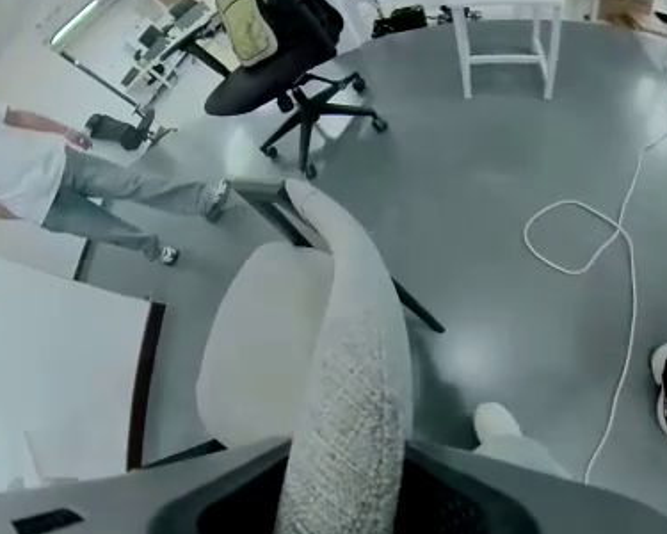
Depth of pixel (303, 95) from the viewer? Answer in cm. About 117.3 cm
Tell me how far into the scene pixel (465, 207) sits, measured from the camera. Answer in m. About 0.857 m
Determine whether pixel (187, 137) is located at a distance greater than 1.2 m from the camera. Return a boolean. True
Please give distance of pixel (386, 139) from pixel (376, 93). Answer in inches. About 14.8 in
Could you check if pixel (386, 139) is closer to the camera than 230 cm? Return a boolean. True
